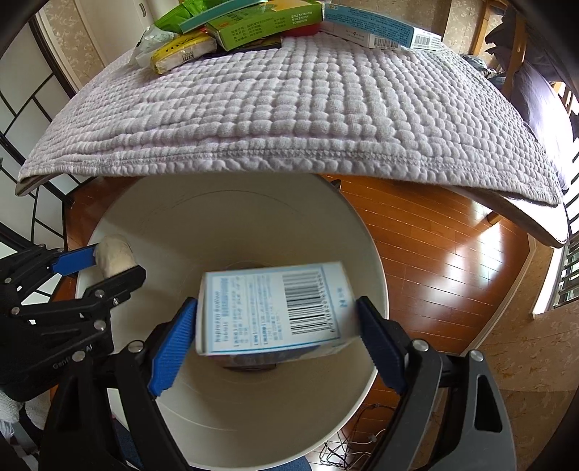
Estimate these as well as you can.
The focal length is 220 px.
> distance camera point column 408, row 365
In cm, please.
About 6.2 centimetres.
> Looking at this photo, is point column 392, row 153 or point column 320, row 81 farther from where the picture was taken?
Point column 320, row 81 is more distant.
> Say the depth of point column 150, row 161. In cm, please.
Around 9.7 centimetres.
